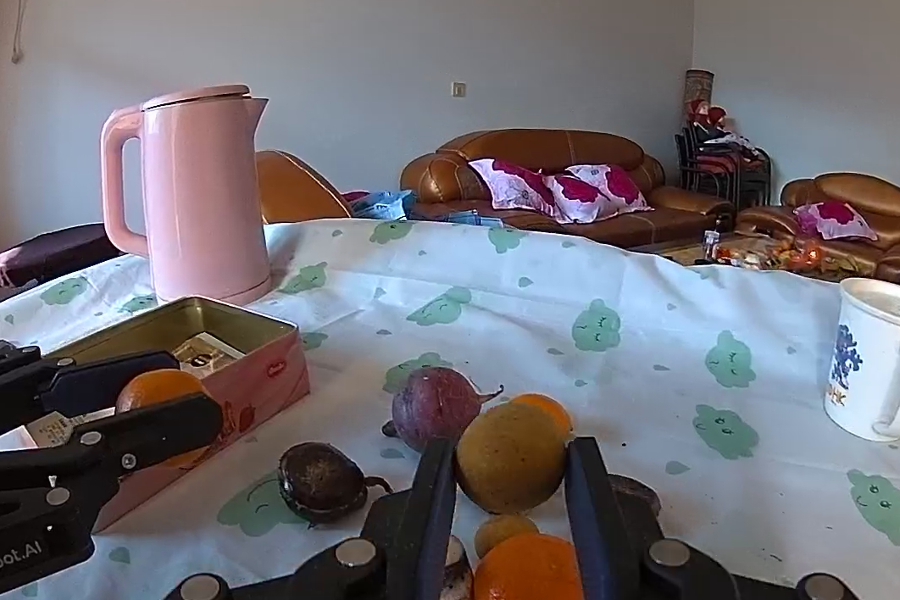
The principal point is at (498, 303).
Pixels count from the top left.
Question: x, y, z in centimeters of the pink kettle relative to the camera (x right, y down, z forward)?
Answer: (-30.3, -12.6, 44.3)

